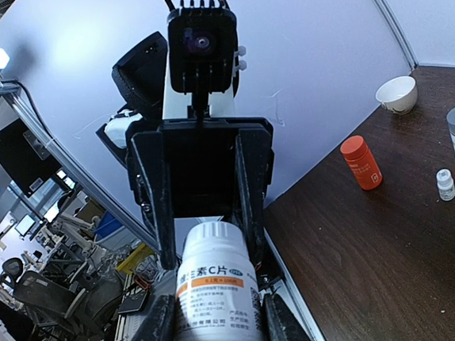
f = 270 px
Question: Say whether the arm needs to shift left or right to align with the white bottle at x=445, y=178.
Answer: Right, judging by the image.

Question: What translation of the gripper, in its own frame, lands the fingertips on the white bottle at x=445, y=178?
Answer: You'd move 35.3 centimeters to the right, 6.1 centimeters down and 22.2 centimeters forward.

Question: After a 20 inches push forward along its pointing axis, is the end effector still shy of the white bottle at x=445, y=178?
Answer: nope

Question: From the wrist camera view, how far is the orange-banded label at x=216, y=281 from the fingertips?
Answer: About 1.6 centimeters straight-line.

